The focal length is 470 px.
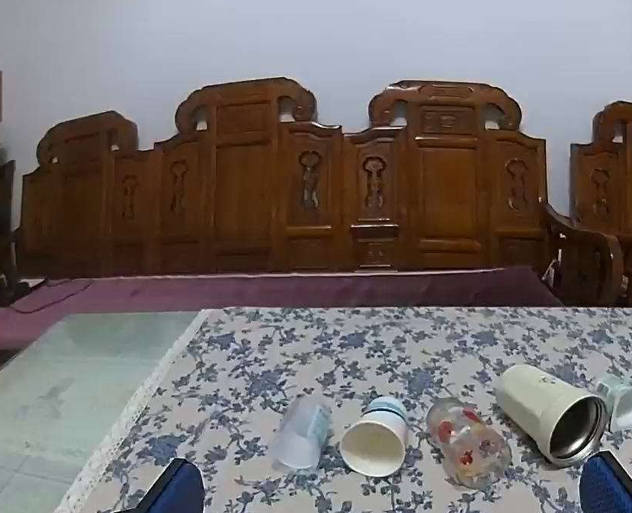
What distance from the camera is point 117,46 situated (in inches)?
66.08

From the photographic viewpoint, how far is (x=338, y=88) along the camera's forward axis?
1596 mm

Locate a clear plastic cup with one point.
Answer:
[301, 435]

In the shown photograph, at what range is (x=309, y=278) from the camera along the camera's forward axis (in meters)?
1.513

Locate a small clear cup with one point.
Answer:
(623, 402)

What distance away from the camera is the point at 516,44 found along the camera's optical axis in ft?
4.764

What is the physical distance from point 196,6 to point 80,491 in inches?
66.75

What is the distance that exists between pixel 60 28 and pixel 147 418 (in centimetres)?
190.3

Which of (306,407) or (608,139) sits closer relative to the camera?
(306,407)

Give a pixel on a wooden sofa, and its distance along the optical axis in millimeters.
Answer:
[319,206], 1611 millimeters

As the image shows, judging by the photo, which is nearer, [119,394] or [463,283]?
[119,394]

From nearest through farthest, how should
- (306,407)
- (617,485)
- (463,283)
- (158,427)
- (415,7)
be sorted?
(617,485)
(306,407)
(158,427)
(463,283)
(415,7)

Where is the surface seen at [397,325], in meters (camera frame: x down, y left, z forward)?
(0.128, -0.152, 0.858)

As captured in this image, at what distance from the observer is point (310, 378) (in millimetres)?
690

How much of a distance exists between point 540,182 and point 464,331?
0.926 meters

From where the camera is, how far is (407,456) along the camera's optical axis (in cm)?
49.7

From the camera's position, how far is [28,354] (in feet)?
2.750

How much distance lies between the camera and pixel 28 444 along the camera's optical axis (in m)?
0.551

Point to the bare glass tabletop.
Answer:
(90,374)

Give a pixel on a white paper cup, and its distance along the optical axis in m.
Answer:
(373, 439), 0.465 m

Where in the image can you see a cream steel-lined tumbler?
[553, 412]

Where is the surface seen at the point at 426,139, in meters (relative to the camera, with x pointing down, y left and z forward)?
(-0.410, -0.365, 1.543)

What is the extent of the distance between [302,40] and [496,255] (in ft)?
3.394
